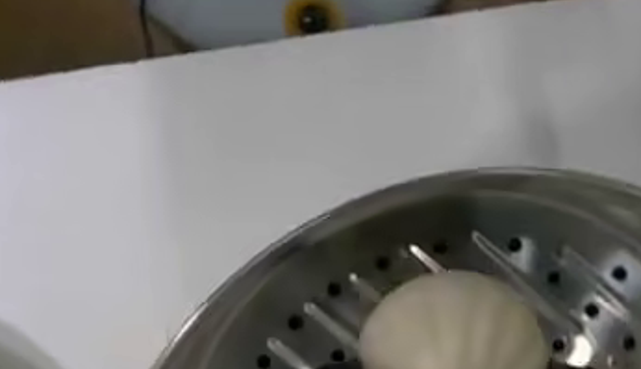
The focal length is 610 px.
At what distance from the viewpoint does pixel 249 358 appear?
0.918 ft

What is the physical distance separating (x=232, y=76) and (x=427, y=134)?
0.14 meters

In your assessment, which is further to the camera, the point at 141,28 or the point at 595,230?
the point at 141,28

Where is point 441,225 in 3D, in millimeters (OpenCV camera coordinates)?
(56, 19, 276)

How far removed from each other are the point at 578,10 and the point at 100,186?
0.35 metres

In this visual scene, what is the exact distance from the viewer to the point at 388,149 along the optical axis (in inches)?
16.72

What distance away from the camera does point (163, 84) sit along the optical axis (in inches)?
17.20

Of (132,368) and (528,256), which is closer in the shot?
(528,256)

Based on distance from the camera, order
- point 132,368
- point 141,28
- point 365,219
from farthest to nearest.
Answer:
point 141,28
point 132,368
point 365,219

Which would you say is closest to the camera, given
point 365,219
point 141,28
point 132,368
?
point 365,219

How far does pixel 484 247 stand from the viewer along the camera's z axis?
0.28 meters

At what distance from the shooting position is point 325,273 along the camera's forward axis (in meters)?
0.28

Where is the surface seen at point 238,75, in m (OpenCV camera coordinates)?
(-0.053, -0.074, 0.436)

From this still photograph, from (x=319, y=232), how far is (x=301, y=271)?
2.6 centimetres

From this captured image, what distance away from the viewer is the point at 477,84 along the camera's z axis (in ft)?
1.39

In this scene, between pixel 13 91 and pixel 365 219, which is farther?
pixel 13 91

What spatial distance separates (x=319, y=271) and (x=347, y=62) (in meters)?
0.20

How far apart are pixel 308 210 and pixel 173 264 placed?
9.7 cm

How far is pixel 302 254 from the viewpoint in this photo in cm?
27.1

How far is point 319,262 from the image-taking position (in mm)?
274

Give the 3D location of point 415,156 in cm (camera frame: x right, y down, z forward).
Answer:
(6.8, -1.9, 42.3)

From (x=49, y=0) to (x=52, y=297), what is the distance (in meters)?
0.90

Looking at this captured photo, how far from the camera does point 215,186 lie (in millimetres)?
429
